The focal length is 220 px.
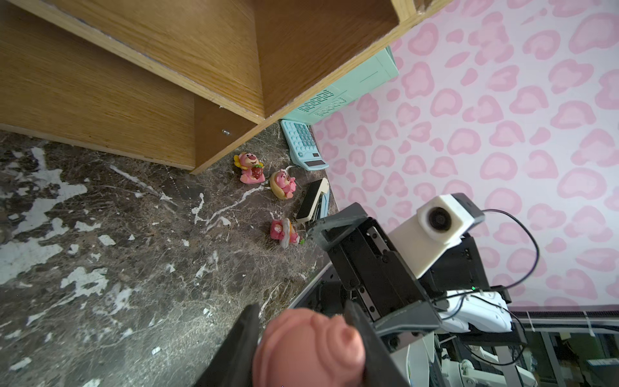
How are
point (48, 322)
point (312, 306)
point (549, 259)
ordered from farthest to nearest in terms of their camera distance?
point (549, 259)
point (312, 306)
point (48, 322)

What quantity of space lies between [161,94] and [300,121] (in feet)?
1.216

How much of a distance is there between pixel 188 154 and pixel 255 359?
12.23 inches

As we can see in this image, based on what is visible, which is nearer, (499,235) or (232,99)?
(232,99)

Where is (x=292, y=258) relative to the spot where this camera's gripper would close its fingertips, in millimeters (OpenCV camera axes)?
(-22, 83, 376)

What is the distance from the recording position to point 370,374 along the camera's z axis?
0.063 m

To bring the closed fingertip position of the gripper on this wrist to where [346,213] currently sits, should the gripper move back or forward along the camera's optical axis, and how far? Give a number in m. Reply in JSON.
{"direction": "forward", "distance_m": 0.135}

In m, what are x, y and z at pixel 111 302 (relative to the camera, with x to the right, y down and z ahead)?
(-0.203, 0.109, 0.230)

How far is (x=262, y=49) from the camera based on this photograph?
0.256 m

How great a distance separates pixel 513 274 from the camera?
22.73 inches

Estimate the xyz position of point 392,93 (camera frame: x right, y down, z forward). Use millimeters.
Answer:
(269, -279, 649)

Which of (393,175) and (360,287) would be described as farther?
(393,175)

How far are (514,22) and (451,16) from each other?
13.1 cm

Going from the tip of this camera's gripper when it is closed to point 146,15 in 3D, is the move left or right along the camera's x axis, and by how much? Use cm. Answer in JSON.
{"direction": "left", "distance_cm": 11.4}

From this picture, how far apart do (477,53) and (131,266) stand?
0.797 meters

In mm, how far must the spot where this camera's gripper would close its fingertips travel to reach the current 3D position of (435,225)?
166

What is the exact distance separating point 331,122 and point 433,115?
0.311 meters

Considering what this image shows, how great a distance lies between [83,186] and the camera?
0.236 metres

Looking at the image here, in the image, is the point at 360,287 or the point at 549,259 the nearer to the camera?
the point at 360,287

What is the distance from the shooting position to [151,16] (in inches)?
6.35

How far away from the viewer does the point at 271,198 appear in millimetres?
467

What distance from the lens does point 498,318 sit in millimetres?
386

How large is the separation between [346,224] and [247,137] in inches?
5.96

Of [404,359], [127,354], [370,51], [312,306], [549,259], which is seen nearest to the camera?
[370,51]

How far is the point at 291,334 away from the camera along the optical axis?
6.9 centimetres

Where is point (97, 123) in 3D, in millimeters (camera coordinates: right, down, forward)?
(-231, -74, 244)

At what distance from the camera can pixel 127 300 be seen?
24.0 centimetres
